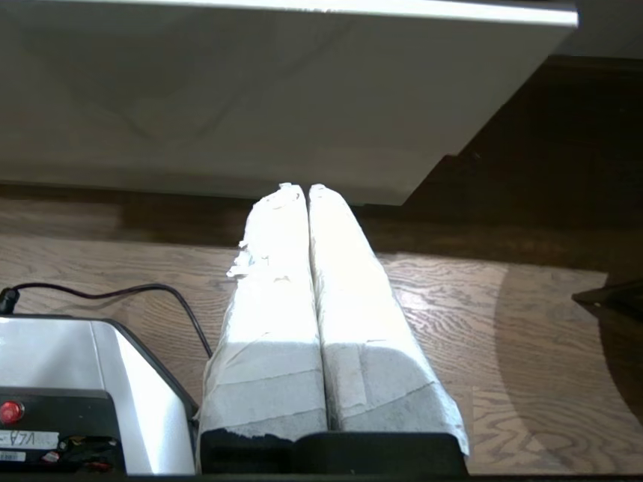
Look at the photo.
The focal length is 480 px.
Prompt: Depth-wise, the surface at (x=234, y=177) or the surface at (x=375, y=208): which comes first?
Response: It looks like the surface at (x=234, y=177) is nearer.

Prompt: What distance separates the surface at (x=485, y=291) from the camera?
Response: It's roughly 93.9cm from the lens.

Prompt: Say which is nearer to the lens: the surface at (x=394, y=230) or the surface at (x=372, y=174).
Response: The surface at (x=372, y=174) is closer.

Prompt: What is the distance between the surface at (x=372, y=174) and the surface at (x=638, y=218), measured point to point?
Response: I get 61.4cm.

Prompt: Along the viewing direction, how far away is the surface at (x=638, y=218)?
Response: 102.1cm, roughly.

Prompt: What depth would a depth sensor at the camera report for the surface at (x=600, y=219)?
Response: It's 101.1cm away.

